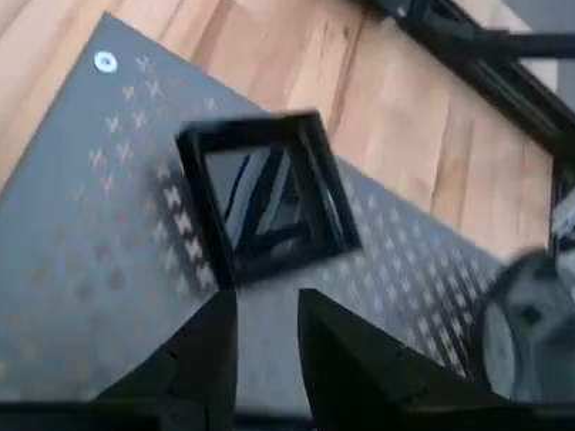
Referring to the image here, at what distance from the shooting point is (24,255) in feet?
0.46

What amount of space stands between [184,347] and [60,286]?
94 mm

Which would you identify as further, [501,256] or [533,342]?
[501,256]

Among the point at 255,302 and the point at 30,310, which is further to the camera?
the point at 255,302

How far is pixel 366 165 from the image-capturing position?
454mm

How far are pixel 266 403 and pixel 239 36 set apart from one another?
326 millimetres

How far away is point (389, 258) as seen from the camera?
9.39 inches

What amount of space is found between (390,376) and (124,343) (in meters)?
0.11

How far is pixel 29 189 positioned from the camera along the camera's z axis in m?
0.15

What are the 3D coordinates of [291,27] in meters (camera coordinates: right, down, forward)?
(0.002, -0.177, 0.445)

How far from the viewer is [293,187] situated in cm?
19.1

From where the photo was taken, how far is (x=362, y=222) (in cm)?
23.4

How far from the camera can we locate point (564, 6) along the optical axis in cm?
311.4

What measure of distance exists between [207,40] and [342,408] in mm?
363

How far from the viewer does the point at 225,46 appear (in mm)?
395

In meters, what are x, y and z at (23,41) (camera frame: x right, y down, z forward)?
(-0.179, -0.118, 0.296)

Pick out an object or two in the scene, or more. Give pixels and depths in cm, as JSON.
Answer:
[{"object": "square black mini plate", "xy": [268, 202], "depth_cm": 18.2}]

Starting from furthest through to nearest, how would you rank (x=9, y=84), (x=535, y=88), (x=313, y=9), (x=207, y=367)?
(x=535, y=88) → (x=313, y=9) → (x=9, y=84) → (x=207, y=367)
